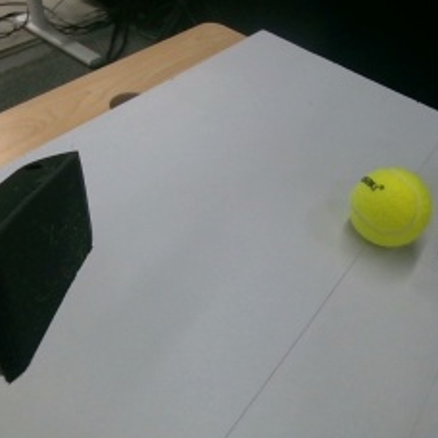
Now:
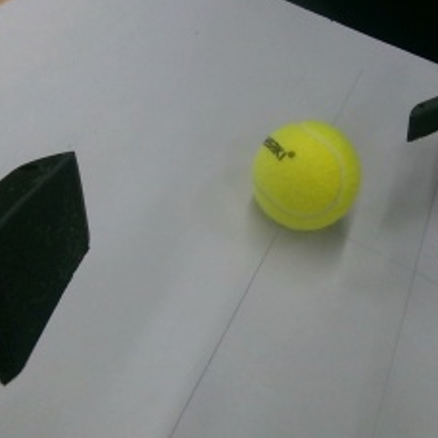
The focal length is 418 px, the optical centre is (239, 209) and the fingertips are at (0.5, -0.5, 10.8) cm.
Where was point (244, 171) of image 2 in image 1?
[344, 202]
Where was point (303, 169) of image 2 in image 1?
[389, 197]
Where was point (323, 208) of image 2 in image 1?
[402, 227]
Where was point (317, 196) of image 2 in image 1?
[398, 218]
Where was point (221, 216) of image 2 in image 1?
[323, 231]
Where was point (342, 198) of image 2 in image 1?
[417, 223]
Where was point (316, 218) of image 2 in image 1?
[396, 234]
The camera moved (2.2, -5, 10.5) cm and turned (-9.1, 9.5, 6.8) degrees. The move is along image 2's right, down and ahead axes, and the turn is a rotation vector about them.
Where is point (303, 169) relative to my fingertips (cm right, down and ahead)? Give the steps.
Same point in image 1: (389, 197)
Lens distortion: small
Corrected for the turn = (389, 197) rotated by (9.1, -9.5, -6.8) degrees = (310, 118)
Shift in y = 118 - 169 = -51 px
Pixels from centre = 118 - 209 = -91 px
Depth = (focal length × move down - pixels from centre × move ahead) / shift = (418 × (-5) - (-91) × 10.5) / (-51) = (-2090 - (-955.5)) / (-51) = -1134.5 / (-51) = 22.2 cm
Right of the camera = (x - centre x) × depth / focal length = (303 - 239) × 22.2 / 418 = 3.4 cm
Down from the camera = (y - centre y) × depth / focal length = (169 - 209) × 22.2 / 418 = -2.1 cm
From the fingertips = (right, down, depth) - fingertips = (3.4, -2.1, 22.2) - (0.5, -0.5, 10.8) = (2.9, -1.6, 11.4) cm
Between the fingers? no
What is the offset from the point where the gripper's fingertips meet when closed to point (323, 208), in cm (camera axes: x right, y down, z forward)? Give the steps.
Same point in image 1: (402, 227)
Lens distortion: small
Corrected for the turn = (402, 227) rotated by (9.1, -9.5, -6.8) degrees = (325, 146)
Shift in y = 146 - 208 = -62 px
Pixels from centre = 146 - 209 = -63 px
Depth = (focal length × move down - pixels from centre × move ahead) / shift = (418 × (-5) - (-63) × 10.5) / (-62) = (-2090 - (-661.5)) / (-62) = -1428.5 / (-62) = 23.0 cm
Right of the camera = (x - centre x) × depth / focal length = (323 - 239) × 23.0 / 418 = 4.6 cm
Down from the camera = (y - centre y) × depth / focal length = (208 - 209) × 23.0 / 418 = -0.1 cm
From the fingertips = (right, down, depth) - fingertips = (4.6, -0.1, 23.0) - (0.5, -0.5, 10.8) = (4.1, 0.4, 12.2) cm
Between the fingers? no
